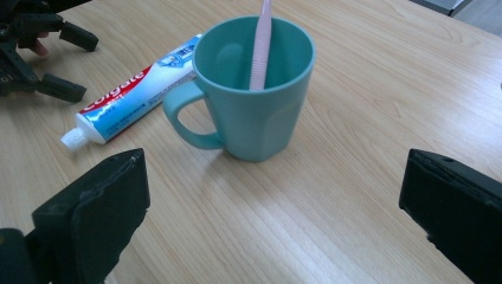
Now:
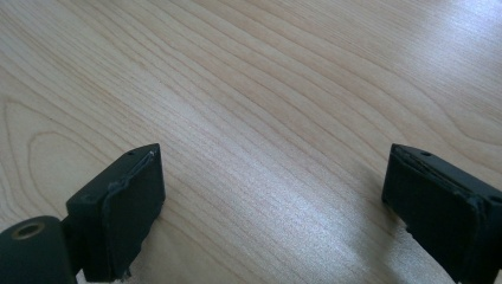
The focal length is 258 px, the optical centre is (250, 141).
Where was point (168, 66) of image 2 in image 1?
[241, 269]
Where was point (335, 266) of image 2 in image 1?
out of view
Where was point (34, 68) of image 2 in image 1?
[154, 254]
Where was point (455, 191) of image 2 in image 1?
on the gripper
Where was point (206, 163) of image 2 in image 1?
out of view
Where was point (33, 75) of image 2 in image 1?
[153, 261]
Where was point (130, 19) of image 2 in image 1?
[216, 215]
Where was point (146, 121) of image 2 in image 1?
out of view
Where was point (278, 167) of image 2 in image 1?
out of view
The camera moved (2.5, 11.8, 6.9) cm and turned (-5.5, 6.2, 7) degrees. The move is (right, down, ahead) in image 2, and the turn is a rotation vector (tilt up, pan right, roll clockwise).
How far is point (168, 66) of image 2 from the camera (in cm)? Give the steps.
Same point in image 1: (241, 269)
Lens distortion: small
Corrected for the turn = (241, 269) rotated by (5.5, -6.2, -7) degrees = (228, 242)
Parallax in y = 242 - 66 = 176 px
Pixels from centre = 242 - 141 = 101 px
Depth = (focal length · move down - pixels from centre · move ahead) / parallax = (258 · 11.8 - 101 · 6.9) / 176 = (3044.4 - 696.9) / 176 = 2347.5 / 176 = 13.3 cm
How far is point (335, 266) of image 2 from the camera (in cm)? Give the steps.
Same point in image 1: out of view, so can't triangulate
Estimated depth ≈ 8.9 cm
